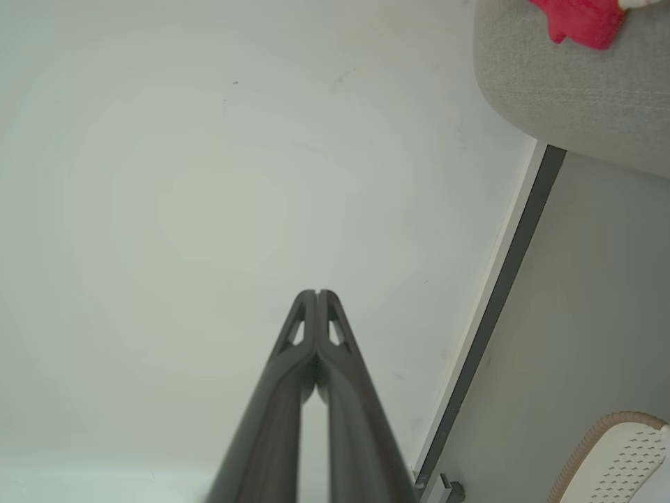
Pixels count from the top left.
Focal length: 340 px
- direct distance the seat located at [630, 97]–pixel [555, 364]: 57.5 cm
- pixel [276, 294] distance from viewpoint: 71.2 cm
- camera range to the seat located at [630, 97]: 19.2 cm
